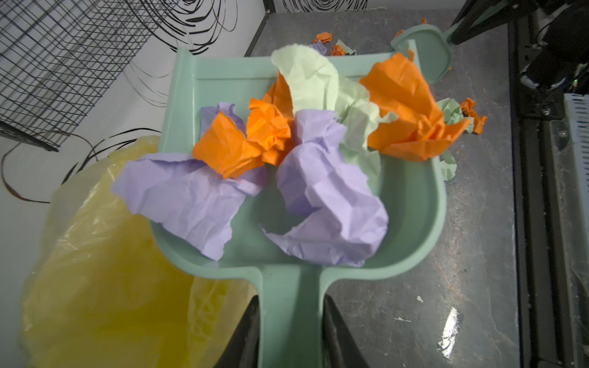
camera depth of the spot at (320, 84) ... 11.1 centimeters
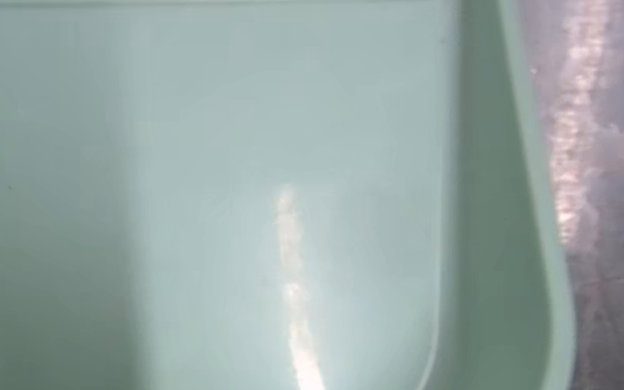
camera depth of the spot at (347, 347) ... 12.4 centimeters
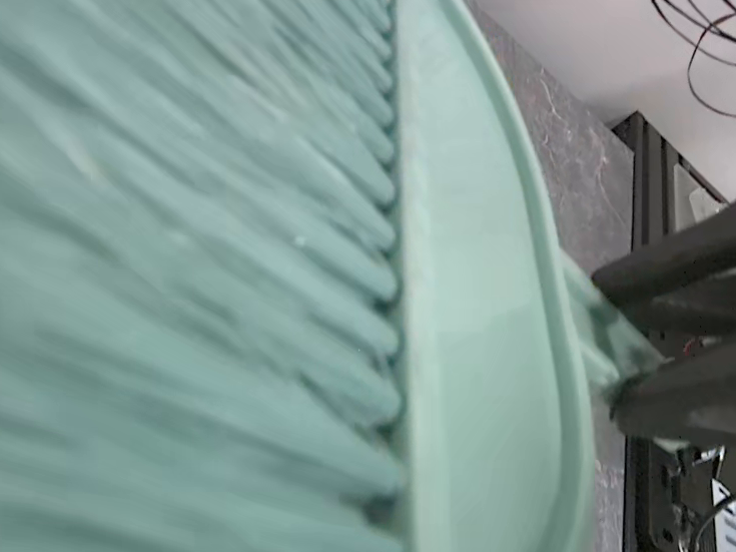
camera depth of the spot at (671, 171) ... 62.7 centimeters
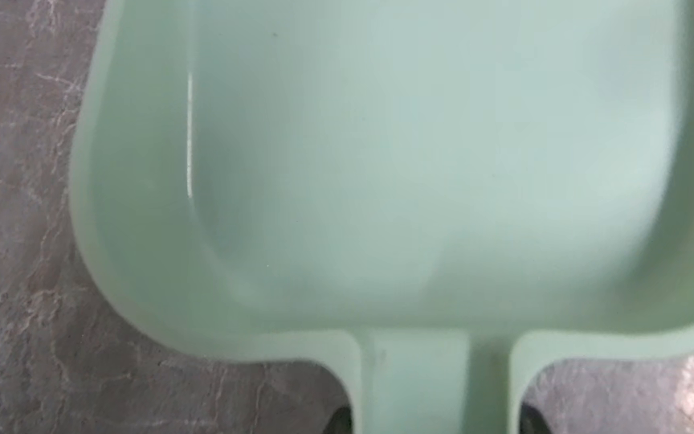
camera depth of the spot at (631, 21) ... 11.4 centimeters
